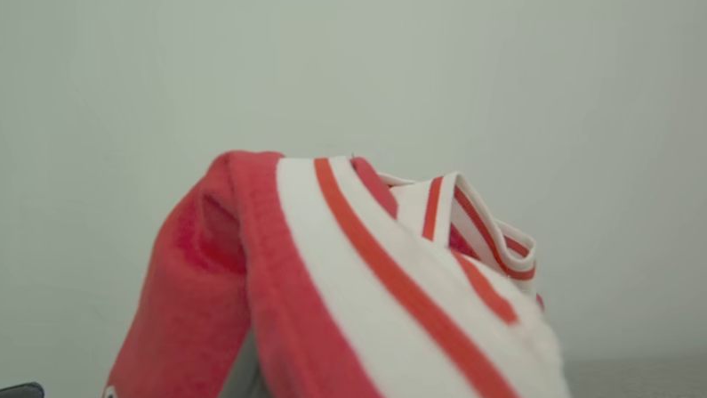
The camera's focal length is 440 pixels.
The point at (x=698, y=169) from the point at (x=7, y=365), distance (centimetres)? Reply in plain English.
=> Looks like 110.6 cm.
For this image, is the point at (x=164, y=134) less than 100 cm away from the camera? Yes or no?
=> yes
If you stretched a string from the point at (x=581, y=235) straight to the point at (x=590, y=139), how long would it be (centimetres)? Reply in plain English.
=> Straight line: 13.8 cm.
